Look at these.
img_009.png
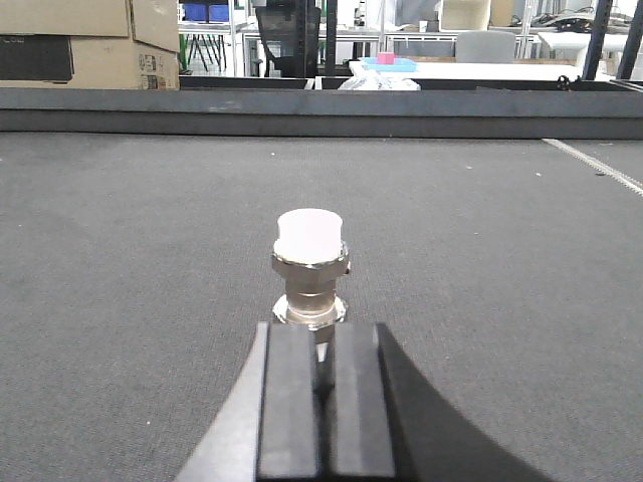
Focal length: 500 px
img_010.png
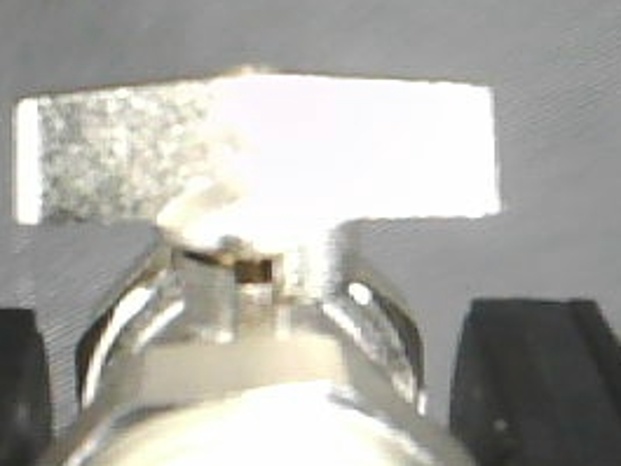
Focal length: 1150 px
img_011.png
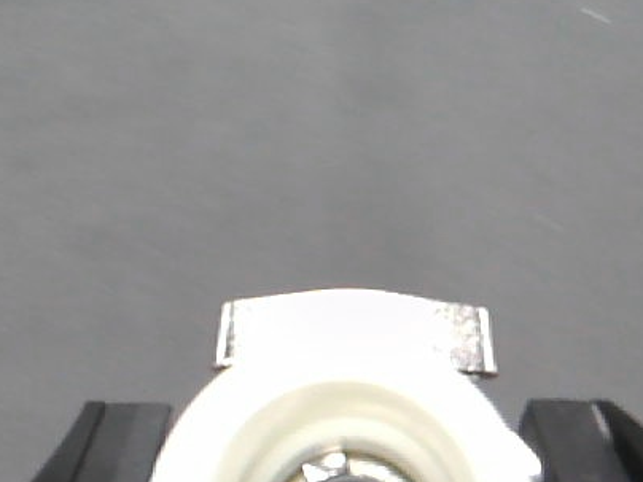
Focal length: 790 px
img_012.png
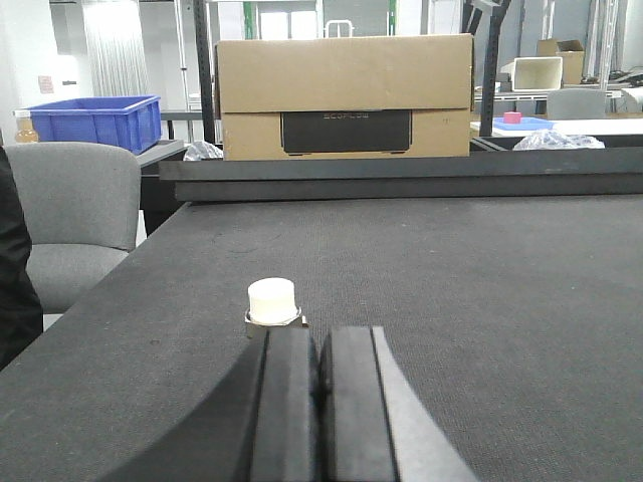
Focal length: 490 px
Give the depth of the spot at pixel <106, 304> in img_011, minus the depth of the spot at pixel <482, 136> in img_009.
-37 cm.
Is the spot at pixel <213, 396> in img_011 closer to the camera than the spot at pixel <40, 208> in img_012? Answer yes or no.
Yes.
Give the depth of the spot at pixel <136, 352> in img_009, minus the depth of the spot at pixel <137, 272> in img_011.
-20 cm.
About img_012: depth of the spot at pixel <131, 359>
43 cm.
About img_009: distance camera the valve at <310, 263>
29 cm.
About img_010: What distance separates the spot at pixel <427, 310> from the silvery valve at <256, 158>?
19 cm.
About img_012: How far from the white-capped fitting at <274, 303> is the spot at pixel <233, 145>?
60 cm.
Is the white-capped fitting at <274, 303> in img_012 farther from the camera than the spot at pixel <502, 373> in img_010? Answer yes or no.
Yes.
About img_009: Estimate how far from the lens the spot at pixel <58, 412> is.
30 cm.
